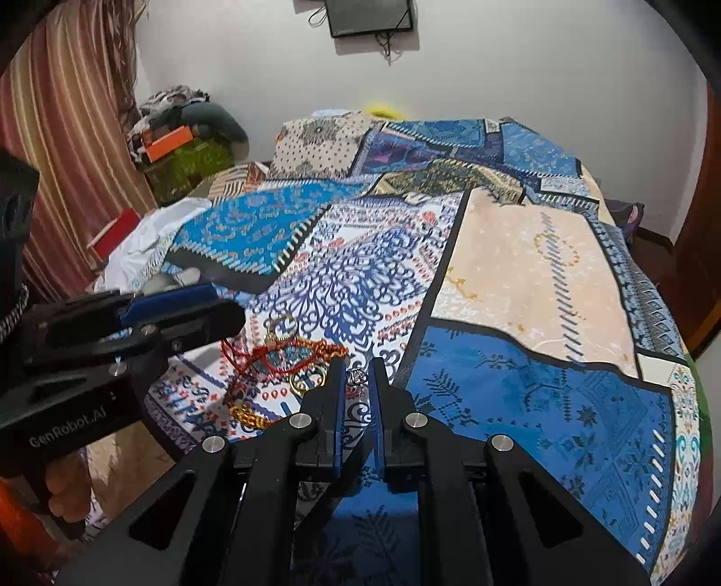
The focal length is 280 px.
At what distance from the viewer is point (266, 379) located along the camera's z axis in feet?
0.476

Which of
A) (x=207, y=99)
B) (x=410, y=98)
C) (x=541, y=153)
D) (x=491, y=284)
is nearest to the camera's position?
(x=491, y=284)

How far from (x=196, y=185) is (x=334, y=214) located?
1160mm

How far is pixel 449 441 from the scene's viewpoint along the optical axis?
65 millimetres

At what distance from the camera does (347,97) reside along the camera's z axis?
46.85 inches

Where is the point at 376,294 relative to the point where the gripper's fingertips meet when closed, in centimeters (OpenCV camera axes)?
(1.5, -3.9, 4.9)

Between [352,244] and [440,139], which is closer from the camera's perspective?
[352,244]

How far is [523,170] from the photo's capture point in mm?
466

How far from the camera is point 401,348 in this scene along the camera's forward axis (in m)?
0.147

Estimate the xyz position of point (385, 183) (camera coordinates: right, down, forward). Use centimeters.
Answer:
(5.5, -18.6, 42.2)

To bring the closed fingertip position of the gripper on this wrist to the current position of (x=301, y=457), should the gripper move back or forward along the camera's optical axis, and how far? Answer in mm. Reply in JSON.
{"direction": "back", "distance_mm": 64}

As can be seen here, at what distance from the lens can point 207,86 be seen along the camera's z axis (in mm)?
1231

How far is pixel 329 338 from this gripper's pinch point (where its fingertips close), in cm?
3.6

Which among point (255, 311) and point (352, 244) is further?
point (352, 244)

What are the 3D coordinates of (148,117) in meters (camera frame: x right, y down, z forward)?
(-1.293, -1.155, 1.133)

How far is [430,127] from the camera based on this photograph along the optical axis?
640 mm

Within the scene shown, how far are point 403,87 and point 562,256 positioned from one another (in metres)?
1.330

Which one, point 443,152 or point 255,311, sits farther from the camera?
point 443,152

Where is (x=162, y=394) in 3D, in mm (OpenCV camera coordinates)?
(-118, 60, 138)

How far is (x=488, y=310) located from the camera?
0.157 meters

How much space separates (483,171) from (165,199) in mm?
1832

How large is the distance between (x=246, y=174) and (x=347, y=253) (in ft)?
3.242

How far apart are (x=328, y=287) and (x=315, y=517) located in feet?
0.456

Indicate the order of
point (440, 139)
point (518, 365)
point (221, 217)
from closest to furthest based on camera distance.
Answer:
point (518, 365) → point (221, 217) → point (440, 139)

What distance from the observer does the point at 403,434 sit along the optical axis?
73 millimetres

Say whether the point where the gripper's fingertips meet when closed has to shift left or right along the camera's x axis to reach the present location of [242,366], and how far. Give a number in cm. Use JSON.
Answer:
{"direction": "left", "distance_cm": 6.6}
